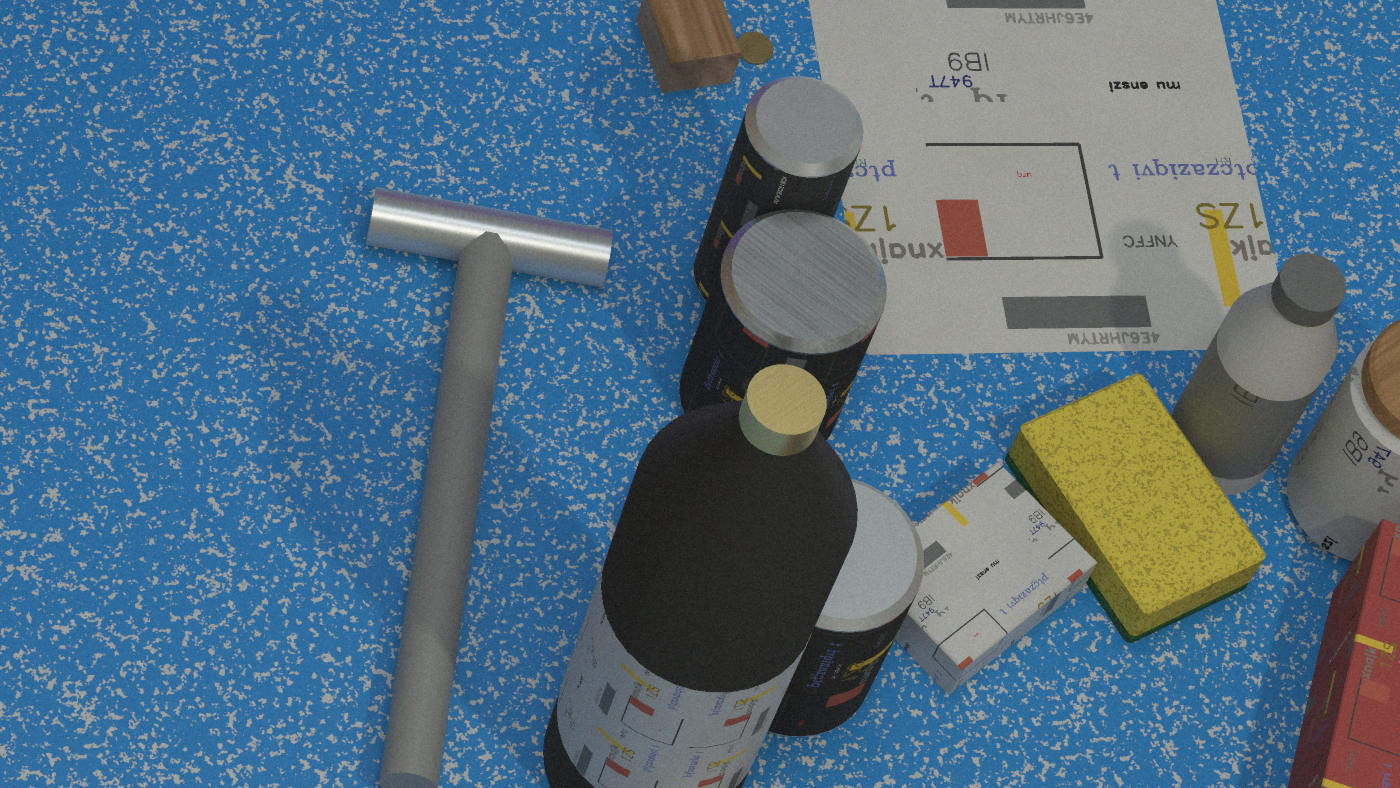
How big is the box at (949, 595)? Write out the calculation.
Real size: about 9.2 cm
Edges: (895, 639), (1050, 515)
Apparent size = sqrt((1050 - 895)^2 + (639 - 515)^2) = 198 px
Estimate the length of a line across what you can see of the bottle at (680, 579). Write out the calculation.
Real size: about 8.6 cm
Edges: (607, 554), (814, 626)
Apparent size = sqrt((814 - 607)^2 + (626 - 554)^2) = 219 px
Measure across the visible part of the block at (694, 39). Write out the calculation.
Real size: about 4.3 cm
Edges: (646, 47), (734, 34)
Apparent size = sqrt((734 - 646)^2 + (47 - 34)^2) = 89 px
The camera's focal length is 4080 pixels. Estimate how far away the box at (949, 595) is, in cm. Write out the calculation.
Depth = focal length * real size / apparent size = 4080 * 9.2 / 198 = 189.6 cm
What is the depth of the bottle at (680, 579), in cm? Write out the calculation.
Depth = focal length * real size / apparent size = 4080 * 8.6 / 219 = 160.2 cm
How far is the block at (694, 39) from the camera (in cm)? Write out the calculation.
Depth = focal length * real size / apparent size = 4080 * 4.3 / 89 = 197.1 cm
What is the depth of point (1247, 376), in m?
1.807
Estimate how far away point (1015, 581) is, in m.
1.814
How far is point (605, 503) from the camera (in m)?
1.826
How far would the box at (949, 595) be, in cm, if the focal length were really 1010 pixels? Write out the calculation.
Depth = focal length * real size / apparent size = 1010 * 9.2 / 198 = 46.9 cm
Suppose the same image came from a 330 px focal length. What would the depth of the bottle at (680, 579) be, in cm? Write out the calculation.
Depth = focal length * real size / apparent size = 330 * 8.6 / 219 = 13.0 cm
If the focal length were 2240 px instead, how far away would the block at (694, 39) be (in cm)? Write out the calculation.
Depth = focal length * real size / apparent size = 2240 * 4.3 / 89 = 108.2 cm
